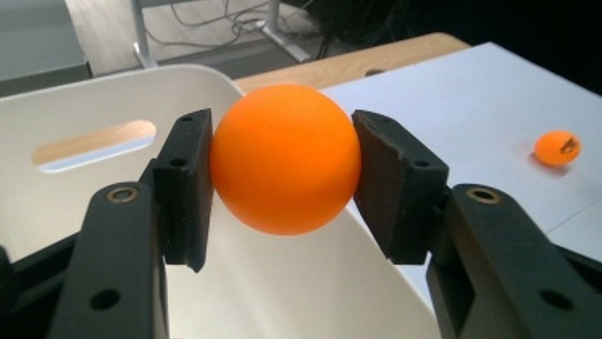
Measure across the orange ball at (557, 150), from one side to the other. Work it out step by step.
Real size ≈ 3.9 cm
Edge pixels: (557, 131), (557, 165)
Size in pixels = 165 - 131 = 34 px
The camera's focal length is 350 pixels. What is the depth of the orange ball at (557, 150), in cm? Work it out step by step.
Distance from the camera = focal length * real size / size in pixels = 350 * 3.9 / 34 = 40.1 cm
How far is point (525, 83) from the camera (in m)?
0.55
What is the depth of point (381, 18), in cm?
175.9
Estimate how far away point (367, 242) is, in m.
0.15
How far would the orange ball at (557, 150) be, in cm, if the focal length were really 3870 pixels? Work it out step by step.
Distance from the camera = focal length * real size / size in pixels = 3870 * 3.9 / 34 = 443.9 cm
